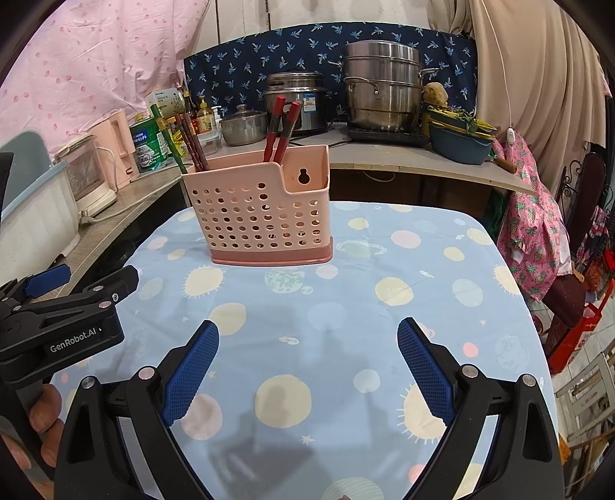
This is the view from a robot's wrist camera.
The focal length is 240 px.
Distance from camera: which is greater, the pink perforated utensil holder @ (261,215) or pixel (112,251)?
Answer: pixel (112,251)
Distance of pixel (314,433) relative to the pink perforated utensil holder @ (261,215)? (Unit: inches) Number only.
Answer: 10
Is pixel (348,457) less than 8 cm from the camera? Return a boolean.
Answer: False
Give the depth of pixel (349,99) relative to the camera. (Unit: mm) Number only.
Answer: 679
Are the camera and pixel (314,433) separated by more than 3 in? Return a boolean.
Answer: True
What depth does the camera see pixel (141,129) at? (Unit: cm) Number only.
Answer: 59
